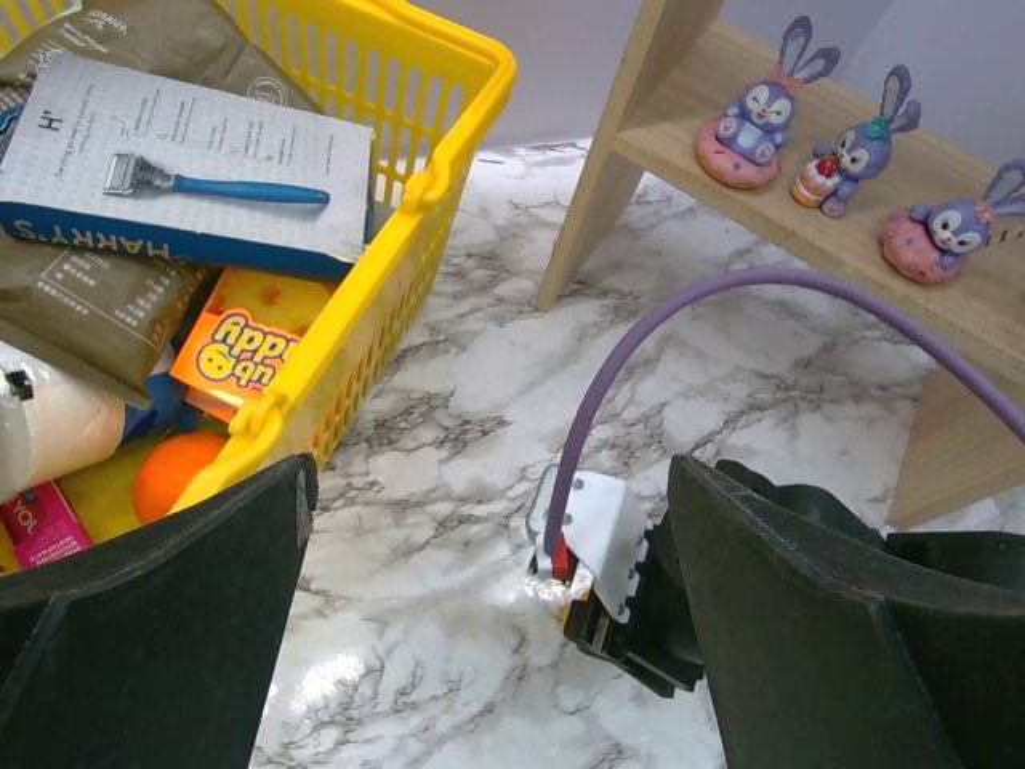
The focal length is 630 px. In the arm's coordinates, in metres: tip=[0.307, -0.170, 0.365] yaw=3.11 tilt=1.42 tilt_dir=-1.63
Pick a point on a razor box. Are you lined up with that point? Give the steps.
Razor box: pixel (130, 161)
Where the gripper would land if lowered vertically: (410, 670)
Offset right in the picture ≈ -0.190 m
Offset up in the picture ≈ 0.234 m
Picture right, in the arm's axes = (cos(yaw), sin(yaw)) = (cos(3.11), sin(3.11)) = (-1.000, 0.032)
Picture up, in the arm's axes = (-sin(yaw), cos(yaw)) = (-0.032, -1.000)
Move = offset right × picture right + offset up × picture up = -0.190 × (-1.000, 0.032) + 0.234 × (-0.032, -1.000) = (0.183, -0.240) m
New position = tip + move = (0.307, -0.170) + (0.183, -0.240) = (0.490, -0.410) m
Length of the move = √(0.183² + (-0.240)²) = 0.302 m
Lined up (within 0.02 m)? 0.302 ≥ 0.02, so no
